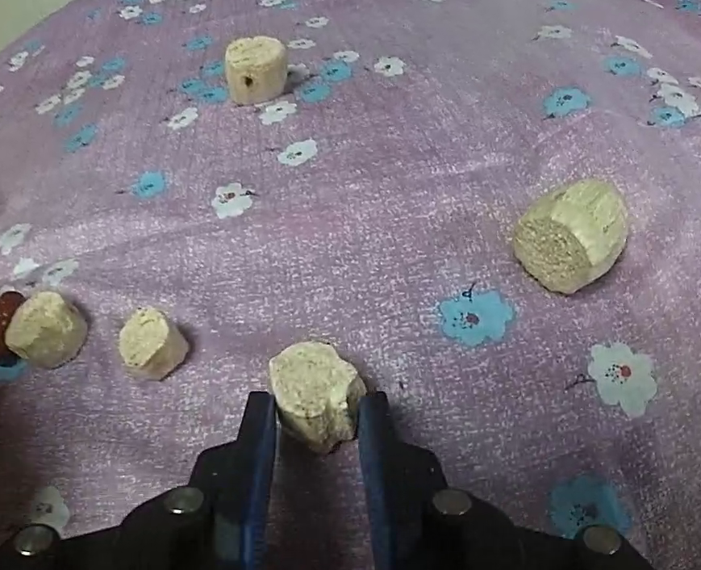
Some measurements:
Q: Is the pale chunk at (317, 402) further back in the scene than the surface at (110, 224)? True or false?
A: false
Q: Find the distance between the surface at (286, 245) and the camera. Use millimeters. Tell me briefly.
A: The surface at (286, 245) has a depth from the camera of 173 mm.
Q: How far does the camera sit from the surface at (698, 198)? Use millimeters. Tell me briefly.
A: Looking through the camera, the surface at (698, 198) is about 160 mm away.
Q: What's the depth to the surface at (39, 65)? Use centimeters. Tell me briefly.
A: Measured from the camera, the surface at (39, 65) is 36.0 cm away.
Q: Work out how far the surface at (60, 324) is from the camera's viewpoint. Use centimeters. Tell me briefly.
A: The surface at (60, 324) sits 14.8 cm from the camera.
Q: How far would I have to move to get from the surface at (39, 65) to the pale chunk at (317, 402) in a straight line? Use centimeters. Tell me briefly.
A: The straight-line distance between the surface at (39, 65) and the pale chunk at (317, 402) is 43.5 cm.
